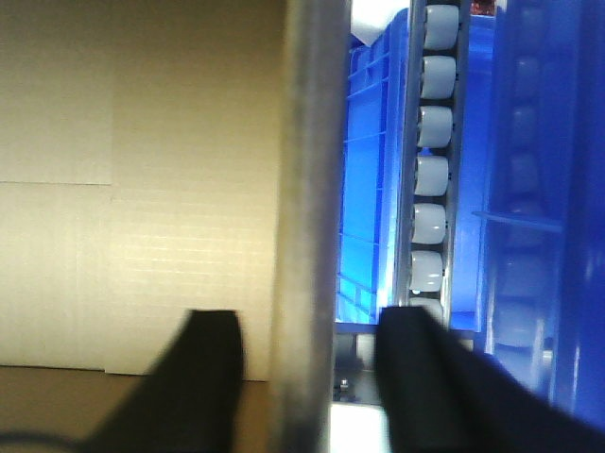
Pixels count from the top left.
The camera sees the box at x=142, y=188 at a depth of 305 mm.
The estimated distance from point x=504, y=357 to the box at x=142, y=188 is 245 mm.
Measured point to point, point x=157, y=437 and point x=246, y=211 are 237 mm apart.
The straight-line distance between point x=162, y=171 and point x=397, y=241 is 177 mm.
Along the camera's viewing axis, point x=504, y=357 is 270 mm out.
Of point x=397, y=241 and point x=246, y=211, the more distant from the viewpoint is point x=397, y=241.
